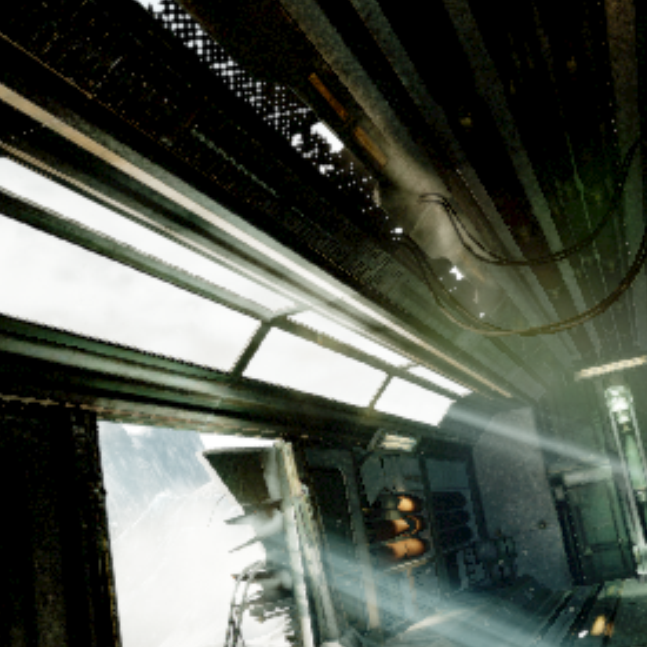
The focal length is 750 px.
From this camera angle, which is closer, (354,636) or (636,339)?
(354,636)

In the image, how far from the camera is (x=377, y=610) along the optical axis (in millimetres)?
9858

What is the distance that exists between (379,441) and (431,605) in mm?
3185

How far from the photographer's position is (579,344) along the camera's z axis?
13331 millimetres

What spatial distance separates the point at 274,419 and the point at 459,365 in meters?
3.59

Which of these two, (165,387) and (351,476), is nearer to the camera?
(165,387)

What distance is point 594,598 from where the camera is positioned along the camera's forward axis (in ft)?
43.7

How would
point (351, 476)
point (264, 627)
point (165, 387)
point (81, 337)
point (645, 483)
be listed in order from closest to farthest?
point (81, 337)
point (165, 387)
point (351, 476)
point (645, 483)
point (264, 627)

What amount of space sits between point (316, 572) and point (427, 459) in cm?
594

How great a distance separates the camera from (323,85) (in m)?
4.84

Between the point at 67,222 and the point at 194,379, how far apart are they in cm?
233

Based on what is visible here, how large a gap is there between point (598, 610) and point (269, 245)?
9239 millimetres

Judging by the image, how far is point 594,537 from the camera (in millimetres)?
15437

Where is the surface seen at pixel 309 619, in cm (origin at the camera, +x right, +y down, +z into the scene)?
(-14, 336, 845)

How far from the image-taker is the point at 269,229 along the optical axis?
542 cm

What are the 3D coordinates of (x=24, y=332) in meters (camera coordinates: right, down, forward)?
(-1.90, 0.07, 5.14)

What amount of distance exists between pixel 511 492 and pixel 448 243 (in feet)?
33.7

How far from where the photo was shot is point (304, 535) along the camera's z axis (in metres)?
8.56

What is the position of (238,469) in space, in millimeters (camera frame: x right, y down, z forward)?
(-979, 1749, 9095)

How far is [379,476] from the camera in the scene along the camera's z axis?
11.4m

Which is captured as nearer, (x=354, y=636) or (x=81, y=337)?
(x=81, y=337)

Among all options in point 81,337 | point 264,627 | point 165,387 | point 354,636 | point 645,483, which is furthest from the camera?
point 264,627

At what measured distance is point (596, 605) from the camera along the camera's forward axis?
1209 centimetres
